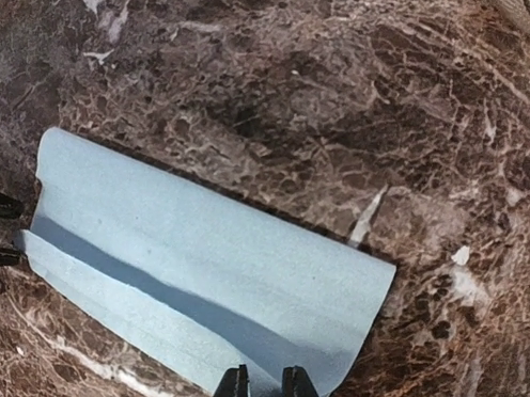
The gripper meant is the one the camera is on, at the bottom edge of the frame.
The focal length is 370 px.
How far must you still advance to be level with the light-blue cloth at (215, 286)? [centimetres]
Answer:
~2.7 cm
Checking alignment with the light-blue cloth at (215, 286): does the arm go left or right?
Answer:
left
